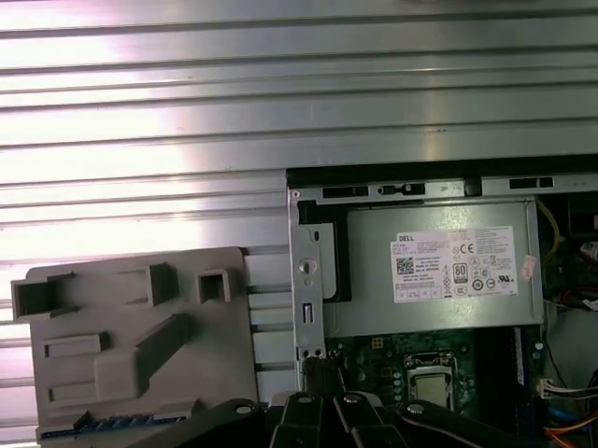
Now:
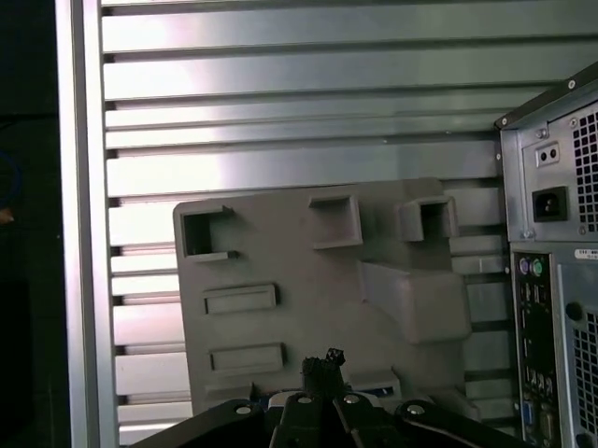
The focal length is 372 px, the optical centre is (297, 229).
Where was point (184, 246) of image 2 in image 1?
[17, 309]
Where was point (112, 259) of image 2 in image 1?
out of view
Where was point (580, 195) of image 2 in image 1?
hidden
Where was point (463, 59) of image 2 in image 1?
[265, 148]
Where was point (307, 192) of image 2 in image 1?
[130, 261]
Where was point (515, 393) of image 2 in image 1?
hidden
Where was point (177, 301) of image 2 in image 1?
[29, 345]
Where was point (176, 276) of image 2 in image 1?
[28, 325]
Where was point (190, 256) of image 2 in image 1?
[21, 316]
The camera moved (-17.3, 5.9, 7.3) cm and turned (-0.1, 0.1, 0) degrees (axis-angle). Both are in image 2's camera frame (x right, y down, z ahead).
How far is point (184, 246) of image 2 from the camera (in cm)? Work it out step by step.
Match in image 1: (17, 309)
Lens distortion: small
Corrected for the turn = (17, 309) rotated by (0.1, -0.1, 0) degrees = (16, 308)
Shift in x = 16 - 184 = -168 px
Pixels from centre = 16 - 297 = -281 px
Depth = (focal length × move right - pixels from centre × move ahead) / shift = (372 × (-17.3) - (-281) × 7.3) / (-168) = (-6435.6 - (-2051.3)) / (-168) = -4384.3 / (-168) = 26.1 cm
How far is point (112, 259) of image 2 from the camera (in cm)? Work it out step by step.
Match in image 1: out of view, so can't triangulate
Depth ≈ 29.5 cm
